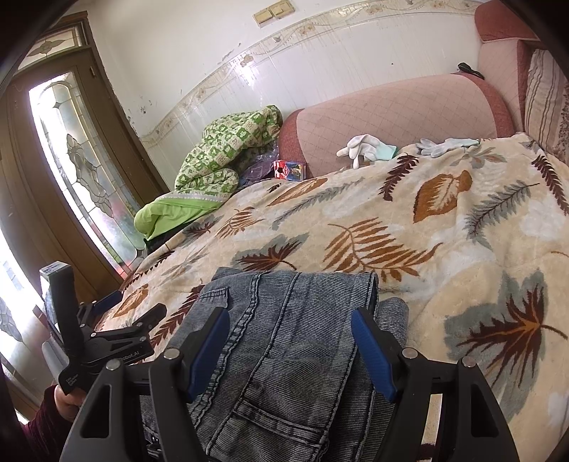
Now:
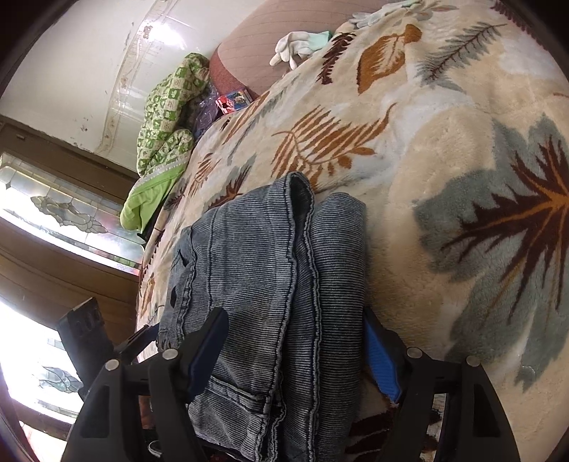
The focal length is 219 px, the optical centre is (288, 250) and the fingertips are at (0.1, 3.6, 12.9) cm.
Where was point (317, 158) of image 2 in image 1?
[370, 262]
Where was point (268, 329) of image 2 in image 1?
[331, 380]
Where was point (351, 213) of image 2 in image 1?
[405, 314]
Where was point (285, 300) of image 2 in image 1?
[348, 361]
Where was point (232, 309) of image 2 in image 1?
[297, 358]
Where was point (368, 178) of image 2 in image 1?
[411, 293]
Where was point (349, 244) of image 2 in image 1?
[401, 334]
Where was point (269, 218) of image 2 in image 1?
[350, 299]
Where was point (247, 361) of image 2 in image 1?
[309, 401]
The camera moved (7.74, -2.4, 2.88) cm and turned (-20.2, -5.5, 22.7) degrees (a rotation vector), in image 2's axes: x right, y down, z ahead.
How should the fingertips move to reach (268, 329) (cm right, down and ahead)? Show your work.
Match in image 1: (331, 380)
Lens distortion: too large to triangulate
Depth by eye ≈ 11.7 cm
Right of the camera ≈ -1.1 cm
Down from the camera ≈ 4.4 cm
Offset = (right, down, depth) - fingertips = (-1.1, 4.4, 11.7) - (0.1, 3.6, 12.9) = (-1.2, 0.8, -1.2) cm
Between the fingers? yes
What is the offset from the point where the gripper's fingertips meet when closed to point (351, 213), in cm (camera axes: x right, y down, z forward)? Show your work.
Match in image 1: (405, 314)
Lens distortion: too large to triangulate
Depth by eye ≈ 12.1 cm
Right of the camera ≈ 3.6 cm
Down from the camera ≈ -2.2 cm
Offset = (right, down, depth) - fingertips = (3.6, -2.2, 12.1) - (0.1, 3.6, 12.9) = (3.5, -5.8, -0.8) cm
Between the fingers? no
